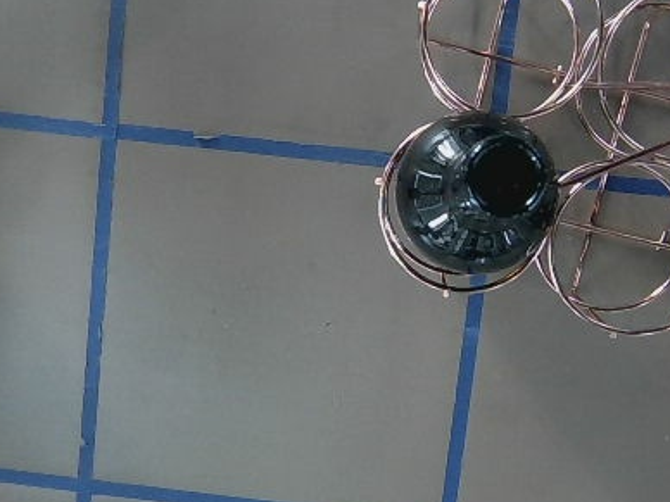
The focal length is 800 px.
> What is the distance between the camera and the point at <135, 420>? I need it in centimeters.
54.2 centimeters, roughly.
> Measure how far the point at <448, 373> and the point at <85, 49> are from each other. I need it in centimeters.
Around 30.9 centimeters.
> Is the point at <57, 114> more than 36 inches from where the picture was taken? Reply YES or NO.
NO.
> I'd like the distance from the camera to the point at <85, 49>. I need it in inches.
Its depth is about 20.3 inches.
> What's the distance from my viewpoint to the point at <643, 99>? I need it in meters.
Close to 0.477 meters.
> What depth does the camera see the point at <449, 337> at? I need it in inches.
Roughly 20.1 inches.
